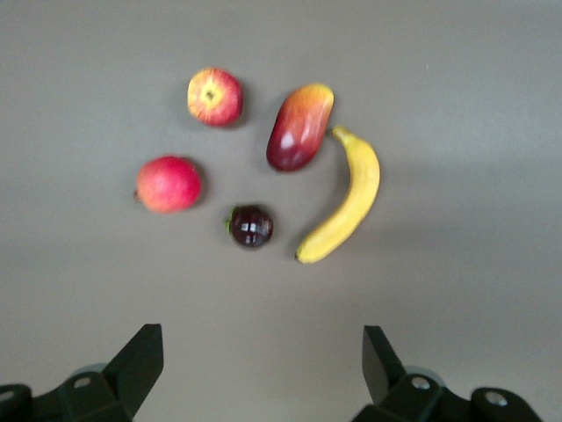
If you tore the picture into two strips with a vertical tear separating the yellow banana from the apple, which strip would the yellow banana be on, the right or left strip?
right
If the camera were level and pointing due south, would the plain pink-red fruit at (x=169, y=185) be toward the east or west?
east
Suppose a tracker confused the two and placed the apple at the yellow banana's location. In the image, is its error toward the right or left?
right
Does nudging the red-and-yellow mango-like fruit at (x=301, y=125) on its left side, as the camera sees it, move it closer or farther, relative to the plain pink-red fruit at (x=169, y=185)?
farther
